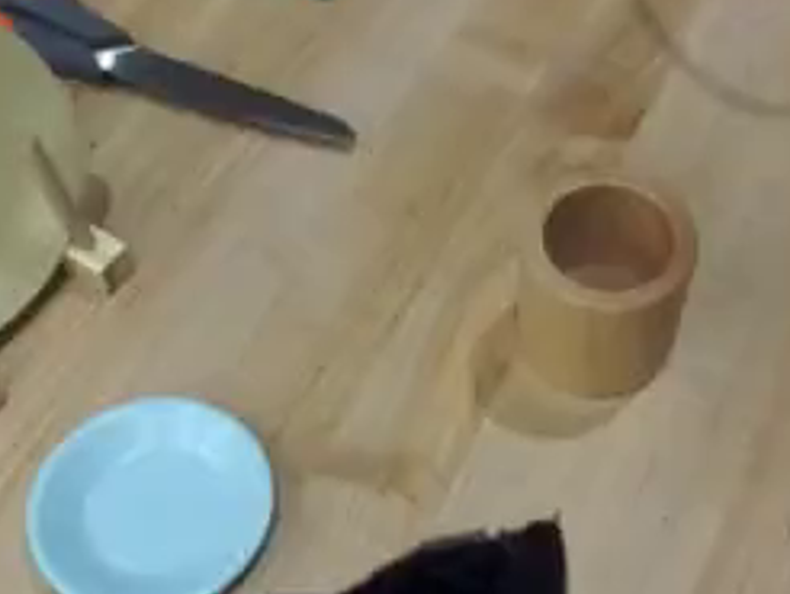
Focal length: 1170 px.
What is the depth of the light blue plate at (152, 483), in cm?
37.4
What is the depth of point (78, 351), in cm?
42.0
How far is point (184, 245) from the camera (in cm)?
44.4
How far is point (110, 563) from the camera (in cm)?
38.2
